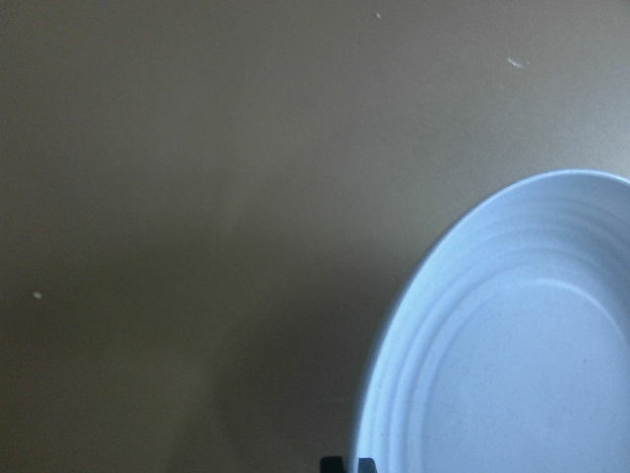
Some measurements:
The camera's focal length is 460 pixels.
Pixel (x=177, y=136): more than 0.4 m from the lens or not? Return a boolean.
false

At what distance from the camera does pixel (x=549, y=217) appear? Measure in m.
The scene depth at pixel (x=549, y=217) is 0.195 m.

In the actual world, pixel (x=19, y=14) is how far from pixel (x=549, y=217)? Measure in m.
The vector from pixel (x=19, y=14) to pixel (x=549, y=217) has a length of 0.238 m.

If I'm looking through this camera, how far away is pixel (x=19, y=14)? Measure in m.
Judging by eye, pixel (x=19, y=14) is 0.188 m from the camera.

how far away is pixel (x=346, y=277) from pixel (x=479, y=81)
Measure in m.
The distance separating pixel (x=479, y=81) and pixel (x=346, y=277) is roughly 0.138 m.

